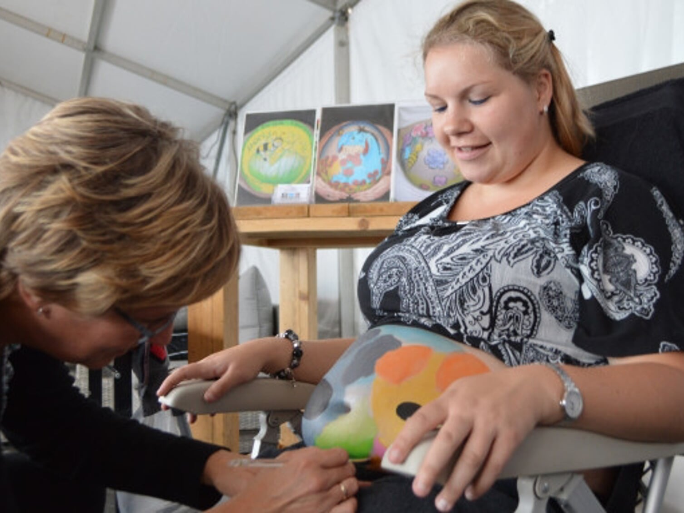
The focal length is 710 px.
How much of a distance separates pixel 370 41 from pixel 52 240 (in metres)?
2.90

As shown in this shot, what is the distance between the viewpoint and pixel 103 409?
112cm

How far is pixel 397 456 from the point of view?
572 mm

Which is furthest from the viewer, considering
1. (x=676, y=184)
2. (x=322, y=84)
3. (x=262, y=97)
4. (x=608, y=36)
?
(x=262, y=97)

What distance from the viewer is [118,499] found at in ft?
5.56

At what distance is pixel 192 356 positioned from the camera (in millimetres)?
1865

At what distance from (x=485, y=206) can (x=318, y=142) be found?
3.51 feet

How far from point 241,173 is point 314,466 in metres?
1.47

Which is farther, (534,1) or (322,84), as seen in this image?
(322,84)

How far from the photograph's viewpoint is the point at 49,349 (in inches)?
31.6

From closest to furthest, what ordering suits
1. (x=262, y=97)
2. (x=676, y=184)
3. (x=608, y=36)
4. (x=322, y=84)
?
(x=676, y=184) → (x=608, y=36) → (x=322, y=84) → (x=262, y=97)

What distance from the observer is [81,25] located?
486 cm

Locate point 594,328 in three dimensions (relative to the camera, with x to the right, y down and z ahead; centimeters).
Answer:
(30, 9, 84)

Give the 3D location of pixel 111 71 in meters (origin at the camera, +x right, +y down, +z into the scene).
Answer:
(-1.72, -1.38, 5.30)

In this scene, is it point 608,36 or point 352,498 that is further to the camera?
point 608,36

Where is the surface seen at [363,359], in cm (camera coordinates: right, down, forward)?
(3, 13, 92)

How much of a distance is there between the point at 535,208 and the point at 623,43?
109cm

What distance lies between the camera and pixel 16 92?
7.31 m

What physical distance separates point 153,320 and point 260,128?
1.51 meters

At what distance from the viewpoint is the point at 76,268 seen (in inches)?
26.5

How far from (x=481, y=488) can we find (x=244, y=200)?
1618 millimetres

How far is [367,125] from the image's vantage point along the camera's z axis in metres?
2.04

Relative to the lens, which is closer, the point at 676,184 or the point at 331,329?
the point at 676,184
